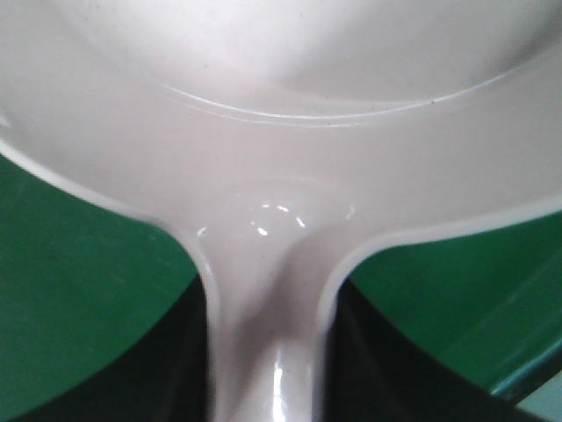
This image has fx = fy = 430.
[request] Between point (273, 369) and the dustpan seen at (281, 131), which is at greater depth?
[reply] The dustpan seen at (281, 131).
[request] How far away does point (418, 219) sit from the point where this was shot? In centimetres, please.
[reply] 10.9 cm.
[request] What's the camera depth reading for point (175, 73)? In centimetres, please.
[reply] 14.6 cm.
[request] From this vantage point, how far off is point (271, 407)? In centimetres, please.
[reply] 9.4 cm.
